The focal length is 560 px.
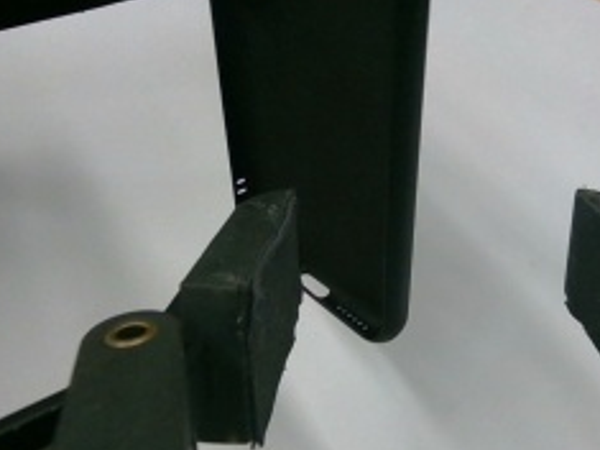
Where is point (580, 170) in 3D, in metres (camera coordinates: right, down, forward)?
(0.156, -0.030, 0.288)

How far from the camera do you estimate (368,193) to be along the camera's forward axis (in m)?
0.145

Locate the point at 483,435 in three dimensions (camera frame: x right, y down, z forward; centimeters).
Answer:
(6.9, 7.9, 20.2)

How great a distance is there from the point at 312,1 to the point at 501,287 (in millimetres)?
164

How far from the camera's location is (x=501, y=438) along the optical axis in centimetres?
20.0

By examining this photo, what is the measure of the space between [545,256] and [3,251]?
269 millimetres

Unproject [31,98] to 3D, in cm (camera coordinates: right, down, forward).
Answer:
(-17.9, -8.6, 40.2)

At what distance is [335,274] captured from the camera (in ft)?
0.579

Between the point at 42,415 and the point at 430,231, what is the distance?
225mm

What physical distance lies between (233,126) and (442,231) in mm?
132

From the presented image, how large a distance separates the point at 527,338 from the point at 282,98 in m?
0.147

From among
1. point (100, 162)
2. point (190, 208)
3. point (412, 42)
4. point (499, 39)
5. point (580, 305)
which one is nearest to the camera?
point (580, 305)

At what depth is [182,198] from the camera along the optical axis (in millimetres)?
314

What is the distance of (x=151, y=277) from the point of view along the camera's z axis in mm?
279

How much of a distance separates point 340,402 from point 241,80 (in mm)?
128

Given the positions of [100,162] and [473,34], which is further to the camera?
[473,34]

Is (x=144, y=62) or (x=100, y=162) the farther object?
(x=144, y=62)

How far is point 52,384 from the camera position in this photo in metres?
0.248

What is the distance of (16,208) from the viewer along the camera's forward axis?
326 mm

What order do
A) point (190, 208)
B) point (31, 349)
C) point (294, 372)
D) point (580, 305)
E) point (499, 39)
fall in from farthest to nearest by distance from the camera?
point (499, 39) > point (190, 208) > point (31, 349) > point (294, 372) > point (580, 305)

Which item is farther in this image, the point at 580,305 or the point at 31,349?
the point at 31,349

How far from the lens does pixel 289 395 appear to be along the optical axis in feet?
0.743

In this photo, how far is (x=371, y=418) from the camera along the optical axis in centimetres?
21.4
